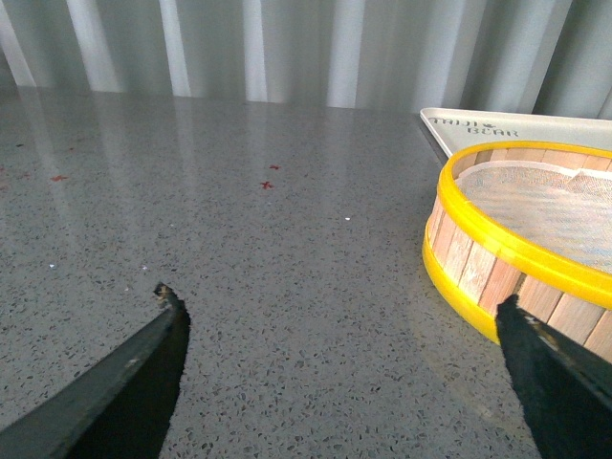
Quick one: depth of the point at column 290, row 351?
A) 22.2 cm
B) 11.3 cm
A
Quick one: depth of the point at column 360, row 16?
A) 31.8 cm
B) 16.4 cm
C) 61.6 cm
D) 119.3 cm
C
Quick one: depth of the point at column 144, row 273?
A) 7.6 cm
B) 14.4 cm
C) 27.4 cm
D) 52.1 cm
C
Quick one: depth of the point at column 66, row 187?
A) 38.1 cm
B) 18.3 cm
A
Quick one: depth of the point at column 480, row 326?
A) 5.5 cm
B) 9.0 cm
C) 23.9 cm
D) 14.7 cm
C
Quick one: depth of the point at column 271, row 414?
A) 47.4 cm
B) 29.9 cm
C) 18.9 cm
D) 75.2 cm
C
